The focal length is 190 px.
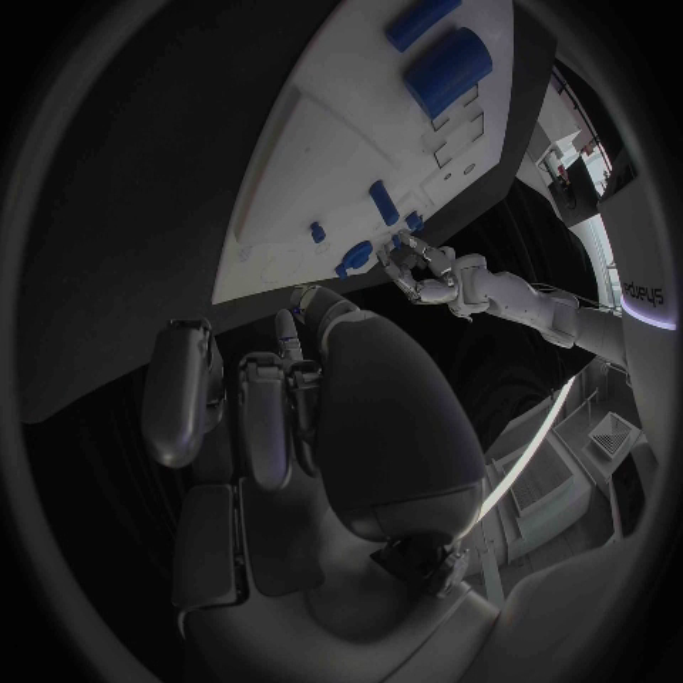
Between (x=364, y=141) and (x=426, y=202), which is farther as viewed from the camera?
(x=426, y=202)

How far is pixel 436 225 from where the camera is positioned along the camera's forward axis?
16.86 inches

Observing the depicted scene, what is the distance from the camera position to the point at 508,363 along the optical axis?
0.86 meters

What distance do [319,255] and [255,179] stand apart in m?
0.17

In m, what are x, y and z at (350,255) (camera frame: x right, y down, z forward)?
(0.023, -0.116, 0.310)

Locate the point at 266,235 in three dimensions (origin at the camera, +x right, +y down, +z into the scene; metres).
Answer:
(-0.060, -0.073, 0.148)

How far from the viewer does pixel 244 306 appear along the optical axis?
27.9 cm

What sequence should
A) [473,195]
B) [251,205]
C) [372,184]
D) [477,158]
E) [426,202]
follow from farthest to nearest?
[473,195] > [426,202] > [477,158] > [372,184] > [251,205]

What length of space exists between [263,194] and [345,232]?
14.8cm

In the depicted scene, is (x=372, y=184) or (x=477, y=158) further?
(x=477, y=158)

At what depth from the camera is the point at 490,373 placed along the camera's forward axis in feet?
2.91

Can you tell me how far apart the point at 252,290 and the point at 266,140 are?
0.18 meters

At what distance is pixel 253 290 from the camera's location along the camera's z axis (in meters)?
0.25

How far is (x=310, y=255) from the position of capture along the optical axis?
25.5 cm

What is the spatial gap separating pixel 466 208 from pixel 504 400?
1.03 metres

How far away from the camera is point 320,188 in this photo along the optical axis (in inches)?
5.37

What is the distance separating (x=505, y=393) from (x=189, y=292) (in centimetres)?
143.1

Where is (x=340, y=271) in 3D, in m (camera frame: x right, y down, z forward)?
(0.007, -0.104, 0.344)

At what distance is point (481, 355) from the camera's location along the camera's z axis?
0.88 metres

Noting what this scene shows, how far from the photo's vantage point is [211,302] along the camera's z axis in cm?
21.0

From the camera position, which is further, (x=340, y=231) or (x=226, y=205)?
(x=340, y=231)

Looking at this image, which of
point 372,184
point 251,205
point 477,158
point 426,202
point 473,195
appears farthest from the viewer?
point 473,195

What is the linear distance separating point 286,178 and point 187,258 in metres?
0.11
